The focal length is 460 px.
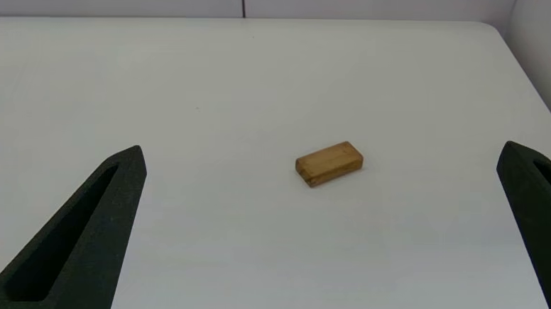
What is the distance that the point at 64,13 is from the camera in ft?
2.41

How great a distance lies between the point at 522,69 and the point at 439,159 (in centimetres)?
30.2

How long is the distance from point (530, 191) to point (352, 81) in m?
0.49

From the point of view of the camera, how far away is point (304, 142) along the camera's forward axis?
489 millimetres

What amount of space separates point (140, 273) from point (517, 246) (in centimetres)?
31.1

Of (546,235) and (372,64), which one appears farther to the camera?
(372,64)

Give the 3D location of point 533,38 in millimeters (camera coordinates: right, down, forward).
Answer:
(359, -161, 640)

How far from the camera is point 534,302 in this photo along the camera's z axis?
337 millimetres

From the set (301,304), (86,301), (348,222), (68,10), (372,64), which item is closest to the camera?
(86,301)

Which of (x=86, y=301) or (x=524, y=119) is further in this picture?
(x=524, y=119)

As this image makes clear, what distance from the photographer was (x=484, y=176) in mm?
444

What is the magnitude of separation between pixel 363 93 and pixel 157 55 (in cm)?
29.2

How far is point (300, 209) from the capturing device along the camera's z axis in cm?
41.4

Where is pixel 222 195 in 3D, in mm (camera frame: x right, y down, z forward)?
(-49, 39, 428)

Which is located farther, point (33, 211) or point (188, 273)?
point (33, 211)

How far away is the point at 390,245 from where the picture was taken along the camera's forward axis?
38.1 cm

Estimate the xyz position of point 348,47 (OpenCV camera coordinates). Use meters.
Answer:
(0.103, -0.150, 0.657)

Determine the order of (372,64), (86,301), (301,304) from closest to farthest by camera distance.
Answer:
(86,301) → (301,304) → (372,64)

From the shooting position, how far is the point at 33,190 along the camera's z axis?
0.44 m

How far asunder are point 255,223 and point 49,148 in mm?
249

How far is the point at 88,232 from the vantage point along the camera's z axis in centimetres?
9.1

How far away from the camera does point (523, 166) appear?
0.11 metres

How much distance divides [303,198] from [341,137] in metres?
0.10
